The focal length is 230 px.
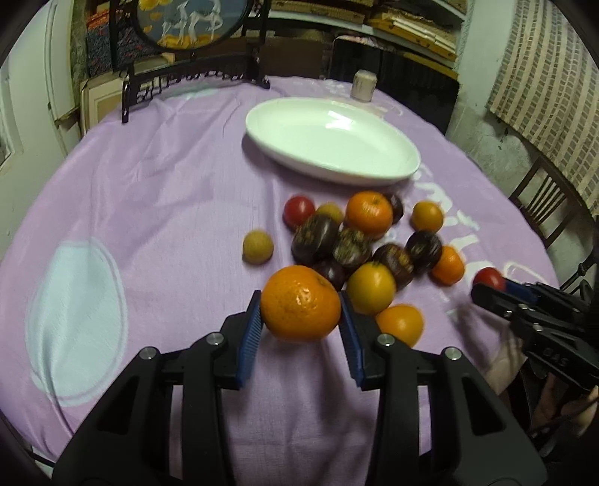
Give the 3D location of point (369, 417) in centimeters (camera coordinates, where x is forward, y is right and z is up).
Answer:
(10.5, 4.3, -11.1)

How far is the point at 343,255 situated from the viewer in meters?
0.171

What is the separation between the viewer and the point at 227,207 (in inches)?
8.28

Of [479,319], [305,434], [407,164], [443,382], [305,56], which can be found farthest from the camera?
[305,56]

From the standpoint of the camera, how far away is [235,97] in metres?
0.437

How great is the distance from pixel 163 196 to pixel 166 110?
299 millimetres

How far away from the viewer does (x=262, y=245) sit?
169 millimetres

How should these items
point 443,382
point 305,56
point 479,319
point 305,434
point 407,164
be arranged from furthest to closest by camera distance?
point 305,56 → point 407,164 → point 479,319 → point 305,434 → point 443,382

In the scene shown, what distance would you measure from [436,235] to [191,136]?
1.117 ft

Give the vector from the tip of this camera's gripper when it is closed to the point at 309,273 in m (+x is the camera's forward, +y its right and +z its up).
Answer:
(-0.018, 0.005, 0.017)

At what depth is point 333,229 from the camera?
0.562ft

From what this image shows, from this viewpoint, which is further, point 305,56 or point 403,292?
point 305,56

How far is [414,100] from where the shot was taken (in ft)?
3.850

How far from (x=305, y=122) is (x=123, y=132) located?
0.353m

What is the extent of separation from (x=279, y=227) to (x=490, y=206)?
1.212 ft

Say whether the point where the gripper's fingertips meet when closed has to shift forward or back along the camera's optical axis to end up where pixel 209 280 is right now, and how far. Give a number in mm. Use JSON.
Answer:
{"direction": "forward", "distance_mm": 29}

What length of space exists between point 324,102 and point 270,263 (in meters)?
0.346

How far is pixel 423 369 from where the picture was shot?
6.1 cm

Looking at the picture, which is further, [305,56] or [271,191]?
[305,56]

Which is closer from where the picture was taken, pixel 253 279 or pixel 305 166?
pixel 253 279

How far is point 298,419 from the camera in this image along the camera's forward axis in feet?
0.333

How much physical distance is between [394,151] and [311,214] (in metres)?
0.221

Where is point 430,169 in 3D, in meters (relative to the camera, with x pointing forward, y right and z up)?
(0.330, 0.220, 0.113)

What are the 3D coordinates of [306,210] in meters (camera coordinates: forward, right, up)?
(0.195, 0.006, 0.023)

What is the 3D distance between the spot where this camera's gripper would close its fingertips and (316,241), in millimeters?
47

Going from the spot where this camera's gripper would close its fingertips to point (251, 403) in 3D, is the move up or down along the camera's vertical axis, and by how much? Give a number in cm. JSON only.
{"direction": "down", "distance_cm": 6.2}

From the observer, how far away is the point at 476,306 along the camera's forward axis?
0.170 m
